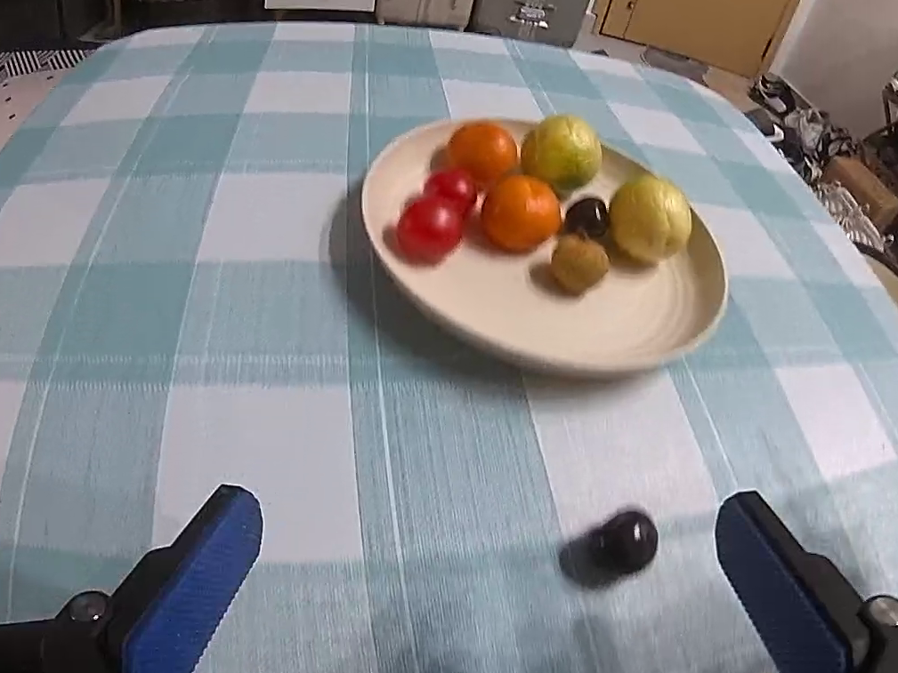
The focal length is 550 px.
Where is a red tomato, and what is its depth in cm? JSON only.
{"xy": [431, 223], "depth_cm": 27.4}
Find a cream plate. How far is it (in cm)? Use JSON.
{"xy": [648, 316], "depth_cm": 30.2}
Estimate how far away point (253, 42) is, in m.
0.447
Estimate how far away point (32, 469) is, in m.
0.169
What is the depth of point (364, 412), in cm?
23.2
